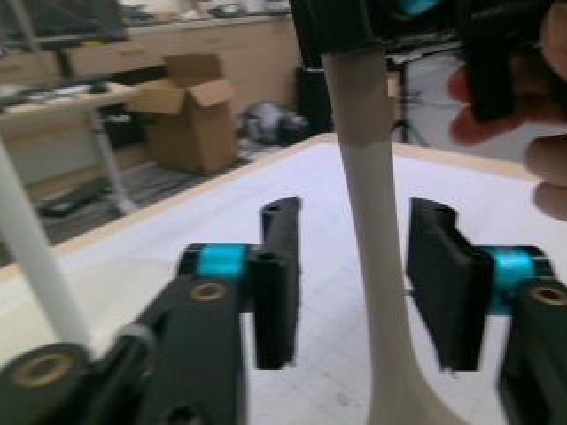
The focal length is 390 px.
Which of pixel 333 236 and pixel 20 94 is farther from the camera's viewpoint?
pixel 20 94

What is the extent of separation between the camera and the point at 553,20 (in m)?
0.112

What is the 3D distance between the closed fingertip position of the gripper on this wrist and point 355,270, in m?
0.238

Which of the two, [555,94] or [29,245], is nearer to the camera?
[555,94]

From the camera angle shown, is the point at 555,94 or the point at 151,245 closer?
the point at 555,94

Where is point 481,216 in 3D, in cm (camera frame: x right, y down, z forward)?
(21.1, 0.5, 39.3)

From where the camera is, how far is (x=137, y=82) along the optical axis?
2495mm

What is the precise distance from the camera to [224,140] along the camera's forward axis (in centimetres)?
237.0

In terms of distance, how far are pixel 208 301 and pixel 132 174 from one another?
264.3cm

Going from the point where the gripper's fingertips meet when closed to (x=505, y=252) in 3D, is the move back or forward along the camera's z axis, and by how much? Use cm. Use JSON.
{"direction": "back", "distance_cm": 3.5}

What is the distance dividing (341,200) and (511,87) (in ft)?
1.028

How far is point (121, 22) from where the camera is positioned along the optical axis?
1.730m

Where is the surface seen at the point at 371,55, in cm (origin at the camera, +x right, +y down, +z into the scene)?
(2.4, -4.3, 10.4)

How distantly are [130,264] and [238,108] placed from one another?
284.0 cm

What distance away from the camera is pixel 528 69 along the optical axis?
15.7cm

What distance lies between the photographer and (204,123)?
2.243 meters

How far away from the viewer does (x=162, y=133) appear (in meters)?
2.421

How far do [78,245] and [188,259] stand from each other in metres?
0.418

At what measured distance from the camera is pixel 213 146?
2.321 metres

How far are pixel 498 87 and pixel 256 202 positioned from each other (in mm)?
359

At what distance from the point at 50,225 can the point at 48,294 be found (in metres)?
1.993

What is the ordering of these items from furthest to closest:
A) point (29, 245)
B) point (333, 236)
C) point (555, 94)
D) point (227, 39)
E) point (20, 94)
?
point (227, 39) → point (20, 94) → point (333, 236) → point (29, 245) → point (555, 94)

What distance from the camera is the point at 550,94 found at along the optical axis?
0.146m

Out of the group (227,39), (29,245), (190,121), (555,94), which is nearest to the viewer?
(555,94)

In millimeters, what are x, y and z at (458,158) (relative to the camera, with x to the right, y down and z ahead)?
(265, -82, 562)

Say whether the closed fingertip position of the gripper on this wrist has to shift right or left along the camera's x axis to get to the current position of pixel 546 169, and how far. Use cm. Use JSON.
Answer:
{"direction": "right", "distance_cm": 9.1}

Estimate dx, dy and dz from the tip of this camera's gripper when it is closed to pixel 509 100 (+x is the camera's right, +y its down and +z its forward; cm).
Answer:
(7.8, -5.6, 4.5)
